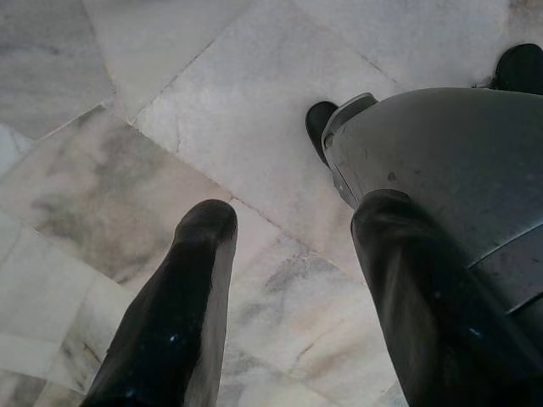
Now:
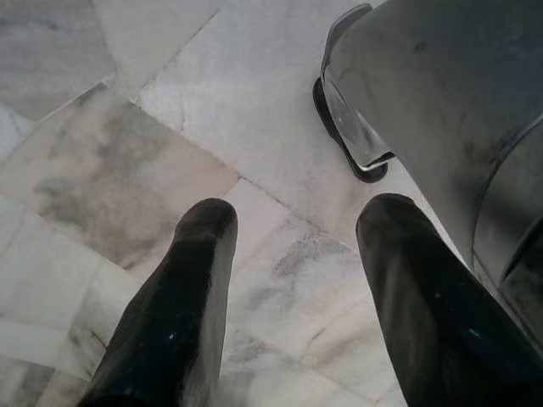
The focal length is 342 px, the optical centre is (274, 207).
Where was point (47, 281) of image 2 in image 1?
[41, 294]
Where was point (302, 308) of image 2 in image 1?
[291, 323]
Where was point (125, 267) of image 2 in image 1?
[119, 281]
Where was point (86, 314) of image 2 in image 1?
[80, 326]
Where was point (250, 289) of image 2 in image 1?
[241, 305]
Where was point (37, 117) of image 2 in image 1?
[37, 136]
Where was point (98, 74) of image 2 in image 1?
[97, 96]
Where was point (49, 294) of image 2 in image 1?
[43, 307]
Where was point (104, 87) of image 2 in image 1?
[103, 109]
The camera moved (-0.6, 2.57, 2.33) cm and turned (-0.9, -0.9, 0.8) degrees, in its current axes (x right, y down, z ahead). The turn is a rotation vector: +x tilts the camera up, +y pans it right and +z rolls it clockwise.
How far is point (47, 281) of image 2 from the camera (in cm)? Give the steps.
Same point in image 1: (41, 294)
Lens distortion: small
Corrected for the turn = (41, 294) rotated by (0.9, 0.9, -0.8) degrees = (51, 291)
Disparity in y = 291 - 281 = 10 px
Pixels from centre = 291 - 207 = 84 px
Depth = (focal length * move down - pixels from centre * move ahead) / disparity = (342 * 2.57 - 84 * 2.33) / 10 = (878.94 - 195.72) / 10 = 683.22 / 10 = 68.3 cm
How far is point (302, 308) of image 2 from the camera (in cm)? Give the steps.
Same point in image 1: (291, 323)
Lens distortion: small
Corrected for the turn = (291, 323) rotated by (0.9, 0.9, -0.8) degrees = (298, 317)
Disparity in y = 317 - 308 = 9 px, too small to triangulate
Depth by eye ~ 64.8 cm
